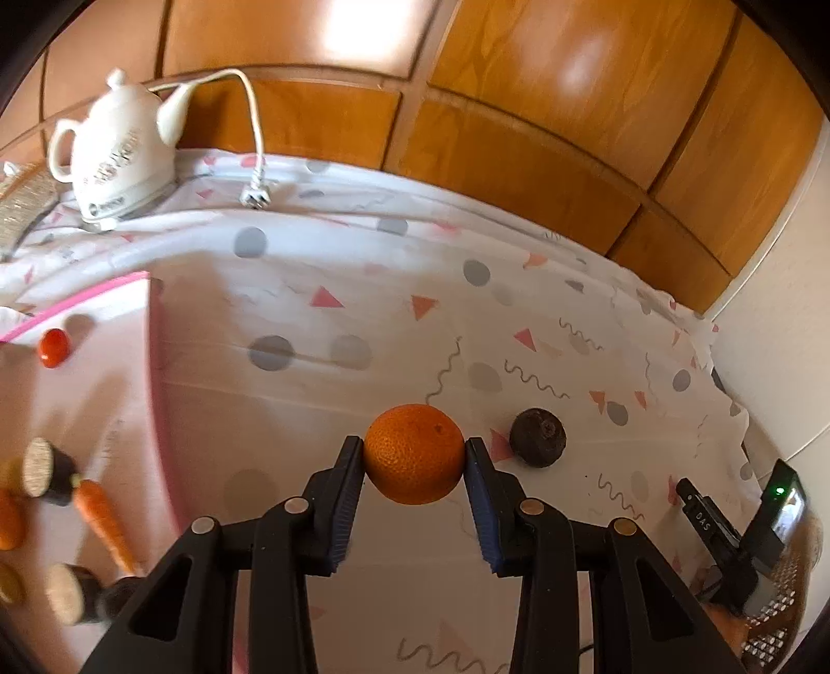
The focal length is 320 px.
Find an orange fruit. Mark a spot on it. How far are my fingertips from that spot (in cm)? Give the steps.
Where the fingertips would meet: pixel (411, 443), depth ≈ 13.1 cm
Orange fruit: pixel (413, 445), depth ≈ 9.8 cm
Forward = object depth − fingertip depth = 9.8 − 13.1 = -3.3 cm
Right of the fingertips ≈ 0.1 cm
Down from the fingertips ≈ -0.8 cm
Distance = √(forward² + right² + down²) = √((-3.3)² + 0.1² + (-0.8)²) = 3.4 cm
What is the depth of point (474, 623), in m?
0.128
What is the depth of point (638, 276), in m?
0.471
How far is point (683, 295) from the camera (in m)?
0.488
